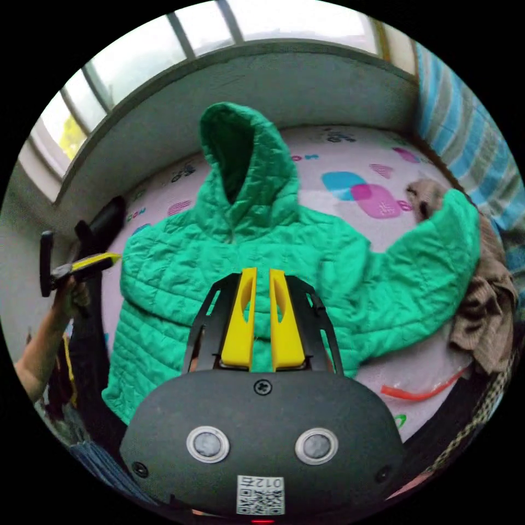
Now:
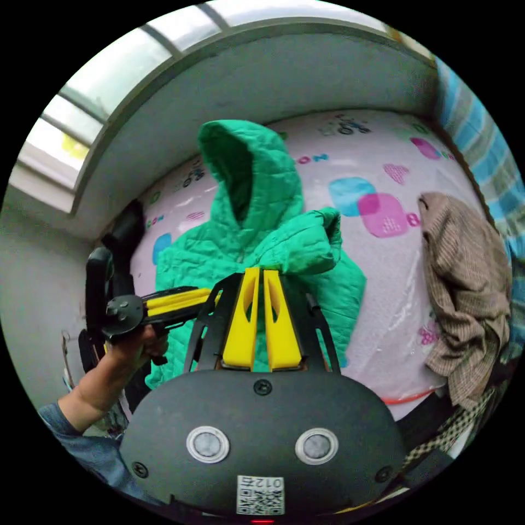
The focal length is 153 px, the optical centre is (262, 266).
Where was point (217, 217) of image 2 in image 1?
[205, 197]
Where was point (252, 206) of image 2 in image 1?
[248, 176]
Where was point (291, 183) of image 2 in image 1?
[288, 164]
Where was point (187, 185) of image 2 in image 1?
[175, 180]
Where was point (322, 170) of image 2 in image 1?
[314, 166]
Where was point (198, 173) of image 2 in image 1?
[188, 170]
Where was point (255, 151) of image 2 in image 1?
[257, 125]
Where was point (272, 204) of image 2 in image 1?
[270, 177]
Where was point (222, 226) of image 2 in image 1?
[209, 206]
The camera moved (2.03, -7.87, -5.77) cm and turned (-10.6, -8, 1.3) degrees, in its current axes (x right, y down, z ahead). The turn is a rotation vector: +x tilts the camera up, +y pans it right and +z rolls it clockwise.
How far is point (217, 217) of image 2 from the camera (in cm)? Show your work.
In image 1: (205, 197)
Lens distortion: too large to triangulate
Depth by eye ≈ 31.3 cm
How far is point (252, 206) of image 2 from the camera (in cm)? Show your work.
In image 1: (248, 176)
Lens distortion: too large to triangulate
Depth by eye ≈ 24.5 cm
